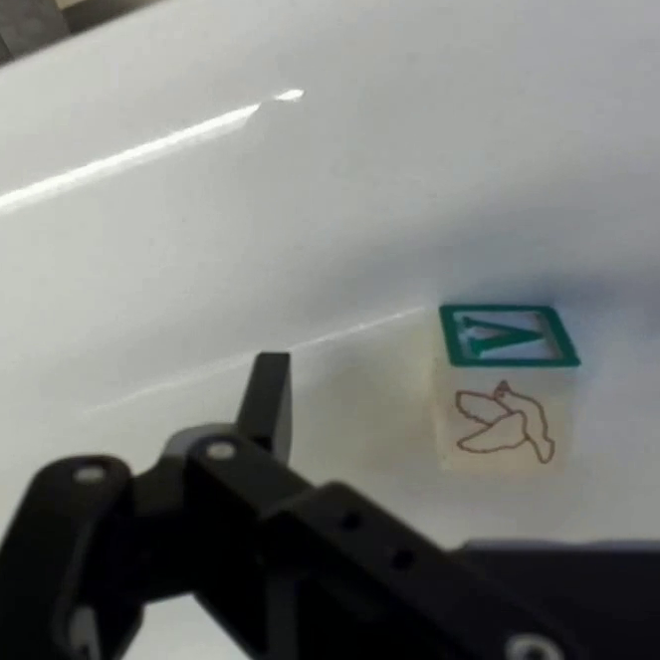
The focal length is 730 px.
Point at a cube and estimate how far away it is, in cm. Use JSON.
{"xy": [507, 362], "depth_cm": 15.9}
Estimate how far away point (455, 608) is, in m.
0.074
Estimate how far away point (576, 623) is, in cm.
8.2
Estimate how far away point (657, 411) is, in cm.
19.9
